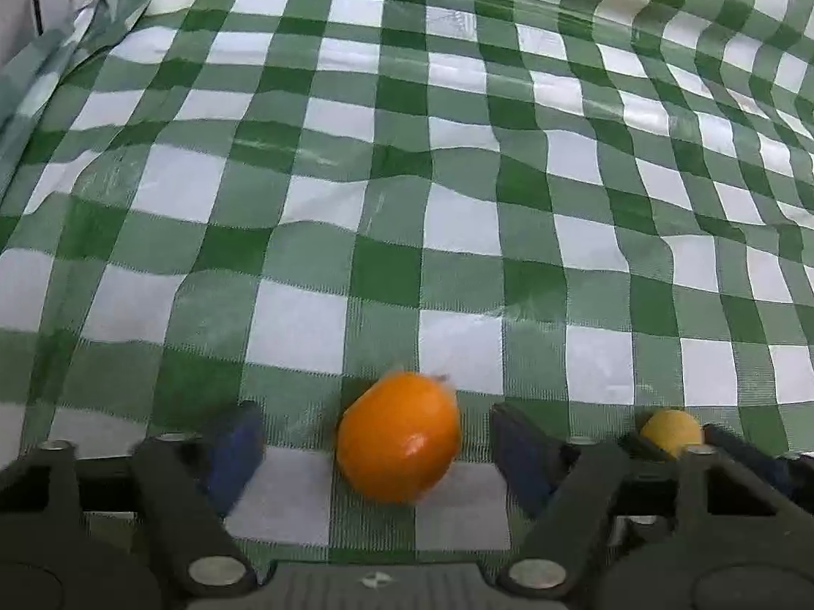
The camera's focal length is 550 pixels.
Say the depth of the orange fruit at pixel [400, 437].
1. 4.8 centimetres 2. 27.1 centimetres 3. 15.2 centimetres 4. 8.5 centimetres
3.
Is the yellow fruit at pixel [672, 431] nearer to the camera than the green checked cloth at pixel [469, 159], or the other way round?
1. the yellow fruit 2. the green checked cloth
1.
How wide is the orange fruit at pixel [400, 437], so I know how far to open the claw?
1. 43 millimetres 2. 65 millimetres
1.
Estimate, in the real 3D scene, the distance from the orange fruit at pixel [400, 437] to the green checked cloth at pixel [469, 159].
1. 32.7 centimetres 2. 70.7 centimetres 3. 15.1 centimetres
3.
